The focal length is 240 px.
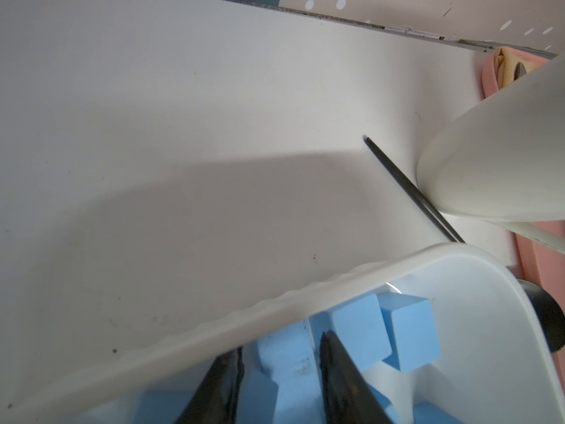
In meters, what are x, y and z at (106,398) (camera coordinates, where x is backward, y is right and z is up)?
(-0.057, -0.042, -0.041)

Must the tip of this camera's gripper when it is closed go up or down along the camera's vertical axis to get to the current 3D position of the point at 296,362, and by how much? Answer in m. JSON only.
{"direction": "down", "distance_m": 0.022}

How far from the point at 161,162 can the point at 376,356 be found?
148 mm

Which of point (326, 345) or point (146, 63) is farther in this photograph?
point (146, 63)

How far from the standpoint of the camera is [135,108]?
0.13 meters

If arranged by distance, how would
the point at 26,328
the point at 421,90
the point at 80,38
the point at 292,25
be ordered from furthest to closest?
the point at 421,90
the point at 292,25
the point at 80,38
the point at 26,328

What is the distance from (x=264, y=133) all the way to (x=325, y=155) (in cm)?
4.6

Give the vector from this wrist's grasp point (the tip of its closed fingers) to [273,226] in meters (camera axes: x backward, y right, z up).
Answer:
(-0.050, -0.005, 0.040)

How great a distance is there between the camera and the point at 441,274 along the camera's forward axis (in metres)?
0.13

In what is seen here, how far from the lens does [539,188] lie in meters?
0.12

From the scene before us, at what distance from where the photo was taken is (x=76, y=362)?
0.10m

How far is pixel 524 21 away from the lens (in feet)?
0.90

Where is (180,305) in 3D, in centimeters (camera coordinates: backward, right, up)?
(-12.2, -5.2, -4.5)

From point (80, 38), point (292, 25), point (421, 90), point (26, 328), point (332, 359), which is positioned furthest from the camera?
point (421, 90)

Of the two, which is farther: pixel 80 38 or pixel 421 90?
pixel 421 90

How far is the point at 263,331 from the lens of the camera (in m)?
0.07

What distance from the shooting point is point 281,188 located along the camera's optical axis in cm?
15.3

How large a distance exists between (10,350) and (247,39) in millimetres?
198

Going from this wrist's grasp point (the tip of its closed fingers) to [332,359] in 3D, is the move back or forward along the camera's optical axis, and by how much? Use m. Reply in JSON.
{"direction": "back", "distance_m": 0.017}

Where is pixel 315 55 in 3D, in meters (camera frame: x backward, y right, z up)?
(-0.179, 0.025, 0.111)

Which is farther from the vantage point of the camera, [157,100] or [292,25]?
[292,25]

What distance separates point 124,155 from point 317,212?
0.379 feet

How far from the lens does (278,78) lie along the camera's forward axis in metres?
0.17

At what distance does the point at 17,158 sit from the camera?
0.11 metres

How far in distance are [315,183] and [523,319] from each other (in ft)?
0.40

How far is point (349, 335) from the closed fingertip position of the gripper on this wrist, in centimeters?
4.0

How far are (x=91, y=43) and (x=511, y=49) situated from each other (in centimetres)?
35.9
